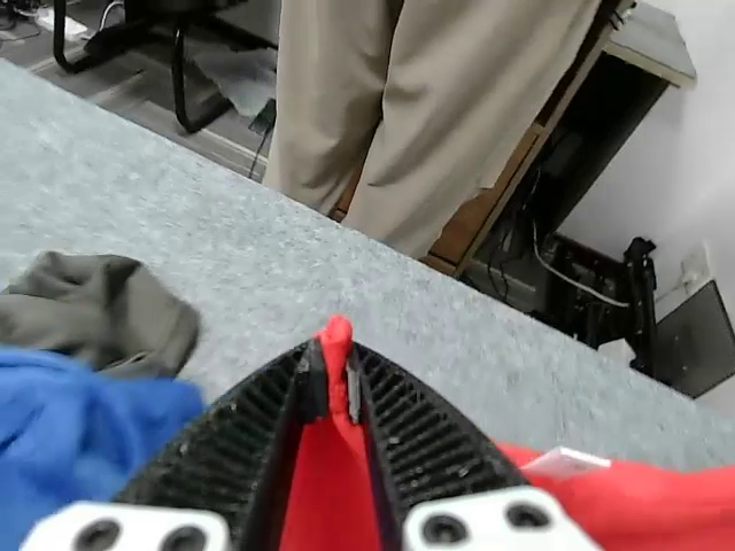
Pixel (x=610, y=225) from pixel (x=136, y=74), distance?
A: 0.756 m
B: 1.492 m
B
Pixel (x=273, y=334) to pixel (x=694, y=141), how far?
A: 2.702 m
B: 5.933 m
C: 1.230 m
C
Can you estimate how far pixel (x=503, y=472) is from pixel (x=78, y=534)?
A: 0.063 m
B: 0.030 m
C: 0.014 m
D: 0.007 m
A
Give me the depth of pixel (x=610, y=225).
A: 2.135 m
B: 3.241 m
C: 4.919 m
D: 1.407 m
D
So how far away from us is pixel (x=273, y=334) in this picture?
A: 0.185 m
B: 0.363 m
B
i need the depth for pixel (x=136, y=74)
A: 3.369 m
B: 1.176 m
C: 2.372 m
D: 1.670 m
D
